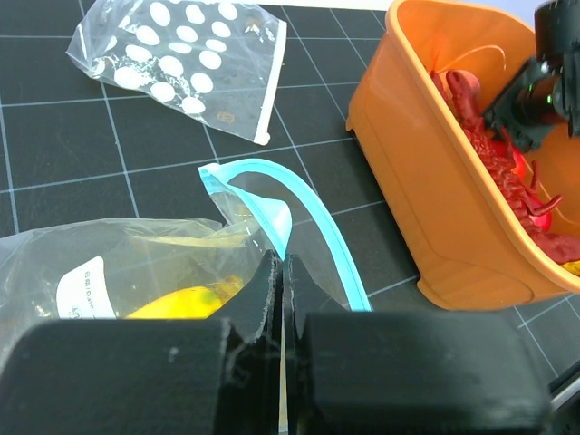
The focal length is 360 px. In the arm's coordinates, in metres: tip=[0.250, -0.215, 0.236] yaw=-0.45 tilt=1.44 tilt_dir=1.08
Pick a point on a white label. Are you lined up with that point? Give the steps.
White label: at (82, 292)
Going straight down, the gripper lands at: (282, 263)
Offset right in the picture ~ -0.121 m
Offset up in the picture ~ 0.047 m (measured in the arm's xy plane; from this camera angle, the point appears below the landing spot)
Picture right, in the arm's axes = (cos(yaw), sin(yaw)) = (cos(-0.45), sin(-0.45)) = (0.900, -0.435)
Picture up, in the arm's axes = (-sin(yaw), cos(yaw)) = (0.435, 0.900)
Move = offset right * picture right + offset up * picture up = -0.121 * (0.900, -0.435) + 0.047 * (0.435, 0.900) = (-0.088, 0.095) m
Goal = tip + move = (0.250, -0.215) + (-0.088, 0.095) = (0.162, -0.120) m
Length of the move = sqrt((-0.088)**2 + 0.095**2) = 0.129 m
Lined up (within 0.02 m)? 0.129 >= 0.02, so no
